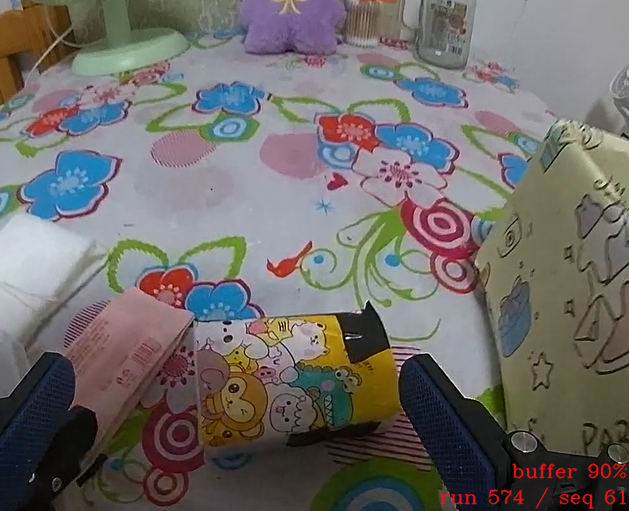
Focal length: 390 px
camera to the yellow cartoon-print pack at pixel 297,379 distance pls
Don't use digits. thirteen centimetres
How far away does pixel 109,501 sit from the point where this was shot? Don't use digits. eleven centimetres
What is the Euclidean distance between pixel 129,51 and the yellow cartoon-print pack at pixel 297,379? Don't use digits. forty-seven centimetres
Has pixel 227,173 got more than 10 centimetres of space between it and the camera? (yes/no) yes
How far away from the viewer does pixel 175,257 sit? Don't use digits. twenty centimetres
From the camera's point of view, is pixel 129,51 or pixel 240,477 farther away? pixel 129,51
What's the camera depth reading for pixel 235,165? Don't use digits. twenty-six centimetres
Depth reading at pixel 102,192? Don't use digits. twenty-four centimetres
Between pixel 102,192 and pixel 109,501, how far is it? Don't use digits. twenty centimetres
